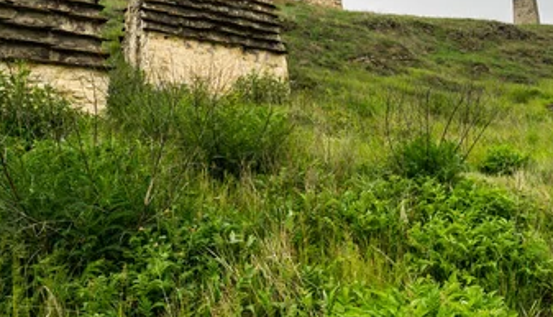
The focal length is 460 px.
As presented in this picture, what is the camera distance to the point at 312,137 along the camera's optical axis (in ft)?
17.7

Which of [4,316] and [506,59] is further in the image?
[506,59]

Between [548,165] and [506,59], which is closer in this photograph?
[548,165]

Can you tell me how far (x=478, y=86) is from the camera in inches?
482

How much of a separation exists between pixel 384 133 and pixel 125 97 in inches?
126

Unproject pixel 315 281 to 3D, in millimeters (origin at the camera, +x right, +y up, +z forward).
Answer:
(222, -655, 2466)

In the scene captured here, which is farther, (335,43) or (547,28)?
(547,28)

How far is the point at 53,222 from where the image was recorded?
2.72 metres

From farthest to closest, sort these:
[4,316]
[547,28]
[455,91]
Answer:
[547,28], [455,91], [4,316]

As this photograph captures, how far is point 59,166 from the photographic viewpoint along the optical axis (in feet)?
10.2

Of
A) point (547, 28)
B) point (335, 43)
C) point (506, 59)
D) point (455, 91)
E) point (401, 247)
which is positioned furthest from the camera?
point (547, 28)

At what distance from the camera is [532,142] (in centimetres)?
669

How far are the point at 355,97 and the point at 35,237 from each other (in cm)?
672

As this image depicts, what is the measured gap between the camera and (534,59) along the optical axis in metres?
19.4

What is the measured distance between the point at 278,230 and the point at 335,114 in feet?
14.7

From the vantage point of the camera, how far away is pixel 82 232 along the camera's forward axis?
2.78 m

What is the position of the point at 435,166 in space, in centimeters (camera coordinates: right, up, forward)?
(149, -8, 407)

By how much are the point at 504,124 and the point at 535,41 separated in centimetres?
1908

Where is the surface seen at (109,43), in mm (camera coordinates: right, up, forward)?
(-3609, 2570, 10793)

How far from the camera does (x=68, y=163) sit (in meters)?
3.23

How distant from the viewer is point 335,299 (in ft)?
7.36

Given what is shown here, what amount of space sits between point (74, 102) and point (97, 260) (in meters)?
3.27

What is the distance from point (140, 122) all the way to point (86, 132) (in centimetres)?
45
